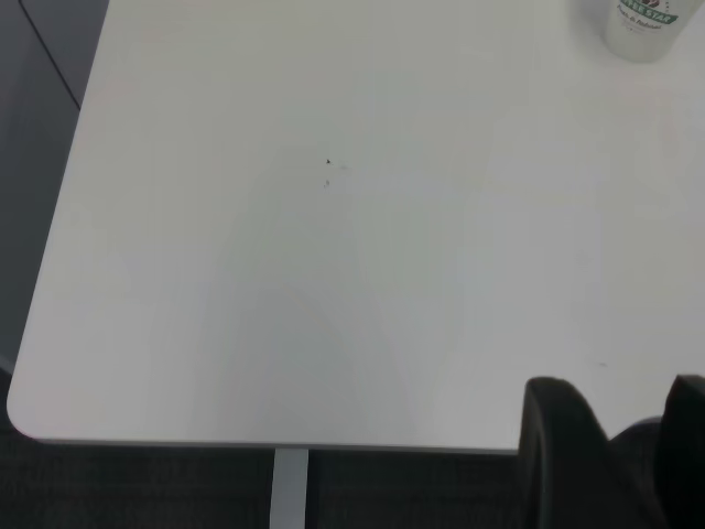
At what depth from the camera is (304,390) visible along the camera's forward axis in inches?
18.83

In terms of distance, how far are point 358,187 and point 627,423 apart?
0.266 meters

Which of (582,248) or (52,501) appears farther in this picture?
(52,501)

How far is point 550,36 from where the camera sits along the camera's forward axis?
61.8 centimetres

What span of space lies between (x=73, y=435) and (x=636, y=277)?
42.3 centimetres

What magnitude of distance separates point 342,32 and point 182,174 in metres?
0.201

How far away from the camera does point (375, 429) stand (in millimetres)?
467

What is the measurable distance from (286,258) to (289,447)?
14.3 cm

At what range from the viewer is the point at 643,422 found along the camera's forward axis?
470 millimetres

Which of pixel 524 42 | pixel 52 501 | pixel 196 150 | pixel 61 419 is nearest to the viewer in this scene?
pixel 61 419

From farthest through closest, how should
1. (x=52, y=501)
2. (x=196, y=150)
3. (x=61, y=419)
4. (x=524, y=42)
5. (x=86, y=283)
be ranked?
(x=52, y=501) > (x=524, y=42) > (x=196, y=150) > (x=86, y=283) > (x=61, y=419)

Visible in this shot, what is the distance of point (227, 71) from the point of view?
23.69 inches

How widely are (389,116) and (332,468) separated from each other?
83.7cm

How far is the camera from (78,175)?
1.820ft

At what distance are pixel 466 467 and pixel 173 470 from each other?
0.540 metres

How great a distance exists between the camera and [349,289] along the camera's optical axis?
511 millimetres

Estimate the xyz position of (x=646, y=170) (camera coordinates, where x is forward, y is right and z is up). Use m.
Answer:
(0.557, 0.234, 0.084)

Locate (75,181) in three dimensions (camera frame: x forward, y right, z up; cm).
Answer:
(55.3, -23.1, 7.4)

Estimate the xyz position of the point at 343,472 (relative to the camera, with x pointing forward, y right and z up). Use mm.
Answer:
(1247, -31, -368)

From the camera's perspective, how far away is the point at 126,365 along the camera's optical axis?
487 mm

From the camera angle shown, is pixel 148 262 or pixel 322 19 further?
pixel 322 19

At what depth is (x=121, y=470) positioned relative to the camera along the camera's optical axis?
125.3 cm

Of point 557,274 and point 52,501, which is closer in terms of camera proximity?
point 557,274
